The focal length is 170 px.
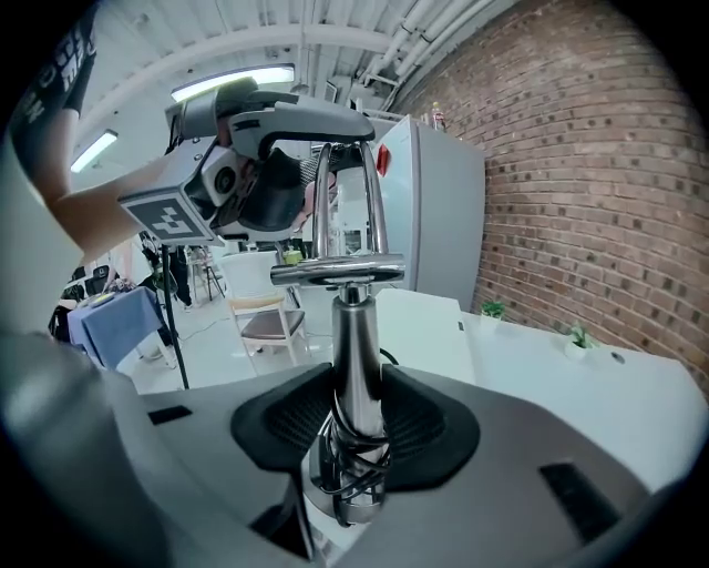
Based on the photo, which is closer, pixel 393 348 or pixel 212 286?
pixel 393 348

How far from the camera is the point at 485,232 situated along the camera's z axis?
35.22 inches

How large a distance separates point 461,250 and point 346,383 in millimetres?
999

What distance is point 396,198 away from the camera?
79.9 cm

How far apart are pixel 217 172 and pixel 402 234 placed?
2.657 feet

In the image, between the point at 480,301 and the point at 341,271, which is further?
the point at 480,301

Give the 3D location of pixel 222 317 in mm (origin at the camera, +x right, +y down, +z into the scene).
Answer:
(-1943, 528, 2027)

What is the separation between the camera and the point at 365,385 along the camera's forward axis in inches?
3.67

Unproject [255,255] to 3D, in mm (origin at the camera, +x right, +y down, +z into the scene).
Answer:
(-750, -193, 1134)

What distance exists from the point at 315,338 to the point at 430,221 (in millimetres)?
1495

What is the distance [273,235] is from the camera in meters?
0.13

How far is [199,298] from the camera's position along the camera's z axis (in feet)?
8.49

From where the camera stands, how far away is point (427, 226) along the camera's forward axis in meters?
0.74

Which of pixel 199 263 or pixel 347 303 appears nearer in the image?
pixel 347 303

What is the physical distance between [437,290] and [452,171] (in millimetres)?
637

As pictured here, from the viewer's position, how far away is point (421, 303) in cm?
45.5

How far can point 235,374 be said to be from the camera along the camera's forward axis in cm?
115.7

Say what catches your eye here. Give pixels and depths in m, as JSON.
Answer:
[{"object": "straight stem", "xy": [355, 345], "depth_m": 0.090}]
